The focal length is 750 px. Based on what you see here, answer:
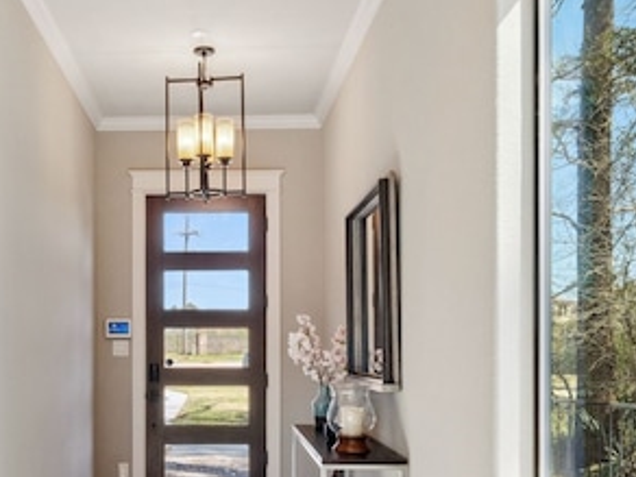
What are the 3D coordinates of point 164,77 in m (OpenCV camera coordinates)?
(-0.95, -0.97, 4.64)

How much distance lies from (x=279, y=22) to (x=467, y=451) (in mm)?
2570

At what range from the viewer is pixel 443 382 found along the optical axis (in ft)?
8.11

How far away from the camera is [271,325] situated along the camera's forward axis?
5336mm

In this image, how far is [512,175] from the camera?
2.05m

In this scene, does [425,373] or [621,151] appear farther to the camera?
[425,373]

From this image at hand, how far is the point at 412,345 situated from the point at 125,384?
2.93 metres

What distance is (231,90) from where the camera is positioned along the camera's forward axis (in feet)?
16.3

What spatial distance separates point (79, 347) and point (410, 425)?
8.21ft

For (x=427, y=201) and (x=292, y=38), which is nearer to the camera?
(x=427, y=201)

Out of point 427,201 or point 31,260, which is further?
point 31,260

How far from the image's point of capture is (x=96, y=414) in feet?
16.6

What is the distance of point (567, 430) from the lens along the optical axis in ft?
6.01

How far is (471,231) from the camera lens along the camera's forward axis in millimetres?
2241

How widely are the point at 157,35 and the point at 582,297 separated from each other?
2.94 m

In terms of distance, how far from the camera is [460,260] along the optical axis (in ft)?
7.65

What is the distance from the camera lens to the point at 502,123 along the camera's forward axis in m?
2.06

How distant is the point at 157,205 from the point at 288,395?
65.7 inches

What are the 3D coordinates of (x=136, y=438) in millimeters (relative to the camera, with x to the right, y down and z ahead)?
(-1298, 1430, 5090)

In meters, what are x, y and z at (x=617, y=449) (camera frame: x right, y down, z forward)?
(0.60, 0.44, 1.60)

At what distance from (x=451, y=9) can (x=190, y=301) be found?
3333mm

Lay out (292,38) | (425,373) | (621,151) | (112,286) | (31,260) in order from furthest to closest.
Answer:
1. (112,286)
2. (292,38)
3. (31,260)
4. (425,373)
5. (621,151)

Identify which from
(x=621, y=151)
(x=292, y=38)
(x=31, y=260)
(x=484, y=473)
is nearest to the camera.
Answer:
(x=621, y=151)
